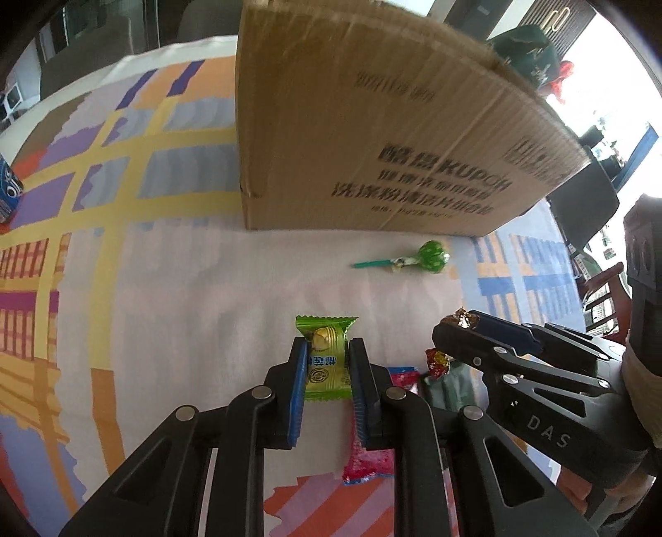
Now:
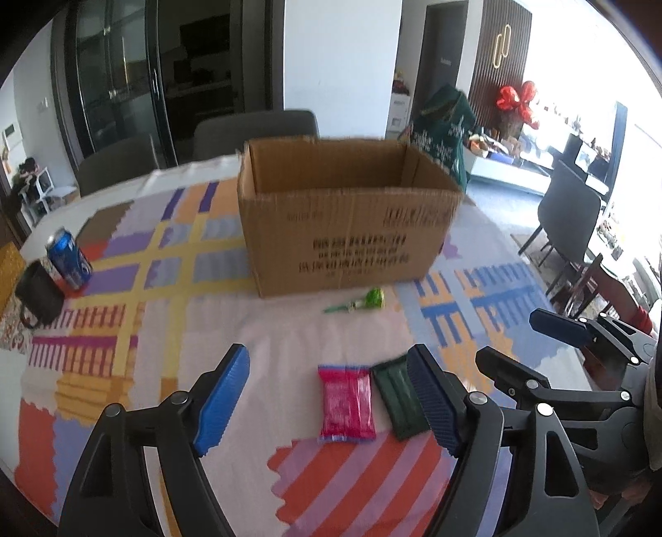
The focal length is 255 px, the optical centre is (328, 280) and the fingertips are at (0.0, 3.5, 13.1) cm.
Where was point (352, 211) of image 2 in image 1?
[481, 114]
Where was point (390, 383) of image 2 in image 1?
[443, 396]
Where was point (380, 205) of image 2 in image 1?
[520, 125]
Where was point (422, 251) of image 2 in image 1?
[510, 206]
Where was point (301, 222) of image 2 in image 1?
[383, 98]
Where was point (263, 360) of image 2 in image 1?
[249, 344]
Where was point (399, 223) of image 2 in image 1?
[518, 164]
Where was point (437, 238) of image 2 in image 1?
[537, 197]
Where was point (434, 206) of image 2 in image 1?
[563, 161]
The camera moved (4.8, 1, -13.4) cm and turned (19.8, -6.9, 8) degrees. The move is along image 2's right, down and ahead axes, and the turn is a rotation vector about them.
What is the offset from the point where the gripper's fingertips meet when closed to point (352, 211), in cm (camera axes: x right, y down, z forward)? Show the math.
Same point in image 1: (481, 114)
Lens distortion: too large to triangulate
Depth by eye ~ 23.0 cm
Right of the camera ~ 2.3 cm
Down from the camera ~ -6.4 cm
Offset = (right, down, depth) - fingertips = (2.3, -6.4, 23.0) - (0.0, 3.5, 13.1) = (2.3, -9.9, 9.9) cm
Between the fingers? no
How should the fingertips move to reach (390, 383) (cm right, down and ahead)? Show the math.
Same point in image 1: (443, 396)
Lens distortion: too large to triangulate
Depth by eye ~ 24.1 cm
Right of the camera ~ 6.4 cm
Down from the camera ~ 10.6 cm
Offset = (right, down, depth) - fingertips = (6.4, 10.6, 24.1) - (0.0, 3.5, 13.1) = (6.4, 7.1, 11.0) cm
Between the fingers? no
